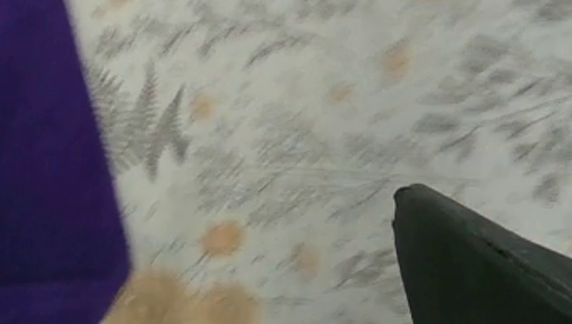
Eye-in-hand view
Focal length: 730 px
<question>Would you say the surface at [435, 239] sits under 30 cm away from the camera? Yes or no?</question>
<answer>Yes.</answer>
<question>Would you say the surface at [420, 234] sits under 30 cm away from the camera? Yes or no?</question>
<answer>Yes.</answer>
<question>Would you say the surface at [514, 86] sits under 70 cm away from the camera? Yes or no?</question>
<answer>Yes.</answer>
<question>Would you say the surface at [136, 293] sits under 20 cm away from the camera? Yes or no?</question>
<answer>No.</answer>
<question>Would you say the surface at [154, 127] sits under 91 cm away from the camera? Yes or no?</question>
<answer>Yes.</answer>
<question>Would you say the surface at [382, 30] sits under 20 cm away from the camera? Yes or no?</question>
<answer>No.</answer>
